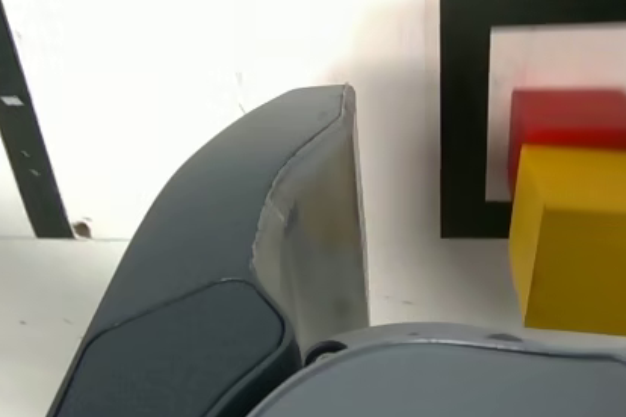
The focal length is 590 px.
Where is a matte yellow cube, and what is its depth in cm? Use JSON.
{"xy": [605, 227], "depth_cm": 15.4}
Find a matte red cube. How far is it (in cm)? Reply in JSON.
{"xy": [569, 118], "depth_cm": 19.2}
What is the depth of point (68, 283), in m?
0.28
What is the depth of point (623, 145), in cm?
18.2
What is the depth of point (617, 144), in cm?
18.2
